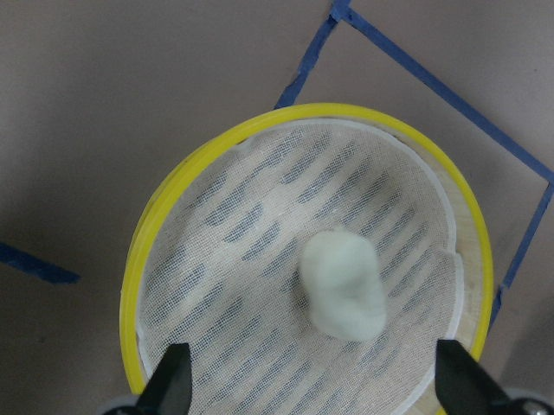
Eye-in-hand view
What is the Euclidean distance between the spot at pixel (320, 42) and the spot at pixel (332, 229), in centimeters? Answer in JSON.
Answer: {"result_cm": 12.7}
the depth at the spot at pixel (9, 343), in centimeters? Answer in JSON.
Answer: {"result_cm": 23.6}
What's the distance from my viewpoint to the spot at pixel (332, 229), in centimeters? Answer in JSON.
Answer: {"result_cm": 25.5}
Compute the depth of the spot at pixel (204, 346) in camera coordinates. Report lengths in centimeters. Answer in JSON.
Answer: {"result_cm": 23.4}
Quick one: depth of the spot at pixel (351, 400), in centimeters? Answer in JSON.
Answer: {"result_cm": 26.1}
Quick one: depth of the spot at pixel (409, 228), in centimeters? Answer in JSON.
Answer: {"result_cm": 26.3}
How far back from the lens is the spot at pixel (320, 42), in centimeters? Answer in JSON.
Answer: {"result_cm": 27.3}
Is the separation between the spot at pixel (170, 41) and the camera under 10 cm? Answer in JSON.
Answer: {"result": false}
